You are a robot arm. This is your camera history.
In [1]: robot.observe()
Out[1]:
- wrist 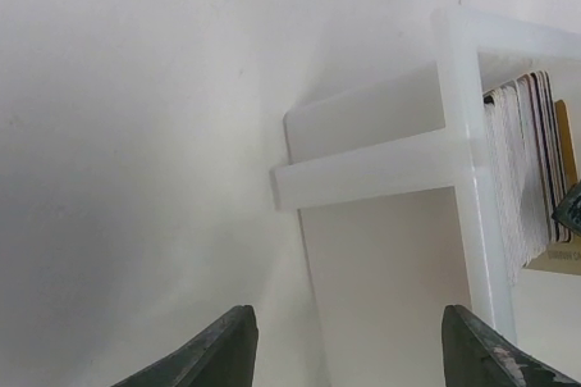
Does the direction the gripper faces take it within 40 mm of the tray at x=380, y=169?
yes
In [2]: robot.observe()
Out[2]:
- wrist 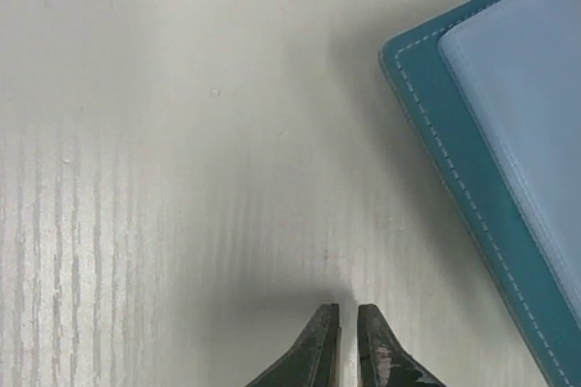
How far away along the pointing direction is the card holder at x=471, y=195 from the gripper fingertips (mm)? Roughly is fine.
16
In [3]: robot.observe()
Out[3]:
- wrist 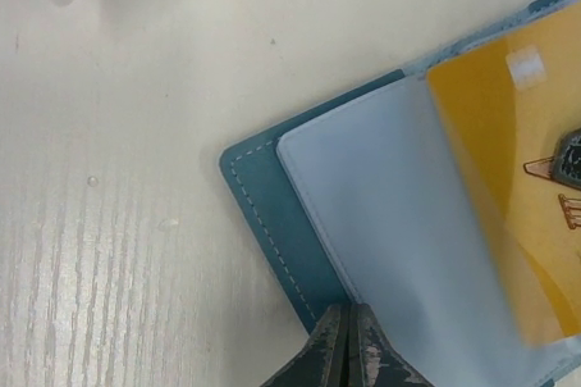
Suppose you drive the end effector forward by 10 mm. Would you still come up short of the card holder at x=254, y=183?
yes
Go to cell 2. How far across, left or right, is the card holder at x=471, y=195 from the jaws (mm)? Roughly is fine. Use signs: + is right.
31
